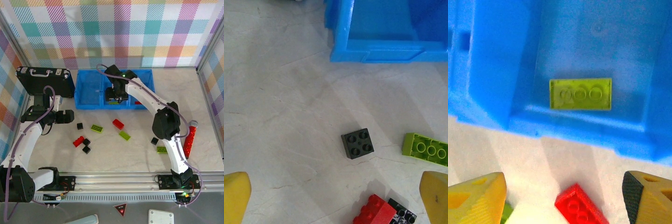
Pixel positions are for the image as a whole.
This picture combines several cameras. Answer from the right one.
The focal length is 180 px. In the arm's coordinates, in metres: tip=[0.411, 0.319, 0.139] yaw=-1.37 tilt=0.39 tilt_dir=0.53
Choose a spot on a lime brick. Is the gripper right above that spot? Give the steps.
Lime brick: pixel (580, 94)
Spot straight below the gripper: (574, 145)
Offset right in the image: about 0.004 m
Offset up in the image: about 0.045 m
Image right, in the arm's axes = (cos(yaw), sin(yaw)) = (cos(-1.37), sin(-1.37)) = (0.199, -0.980)
Image up, in the arm's axes = (-sin(yaw), cos(yaw)) = (0.980, 0.199)
Move = offset right * image right + offset up * image up = 0.004 * (0.199, -0.980) + 0.045 * (0.980, 0.199) = (0.045, 0.005) m
Target = tip + move = (0.411, 0.319) + (0.045, 0.005) = (0.456, 0.324) m
Length of the move = sqrt(0.045^2 + 0.005^2) = 0.045 m
Lined up (within 0.02 m)? 0.045 >= 0.02, so no
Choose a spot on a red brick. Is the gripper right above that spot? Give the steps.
Red brick: pixel (577, 210)
Spot straight below the gripper: (574, 145)
Offset right in the image: about 0.001 m
Offset up in the image: about -0.083 m
Image right, in the arm's axes = (cos(yaw), sin(yaw)) = (cos(-1.37), sin(-1.37)) = (0.199, -0.980)
Image up, in the arm's axes = (-sin(yaw), cos(yaw)) = (0.980, 0.199)
Move = offset right * image right + offset up * image up = 0.001 * (0.199, -0.980) + (-0.083) * (0.980, 0.199) = (-0.081, -0.017) m
Target = tip + move = (0.411, 0.319) + (-0.081, -0.017) = (0.330, 0.302) m
Length of the move = sqrt((-0.081)^2 + (-0.017)^2) = 0.083 m
Lined up (within 0.02 m)? 0.083 >= 0.02, so no
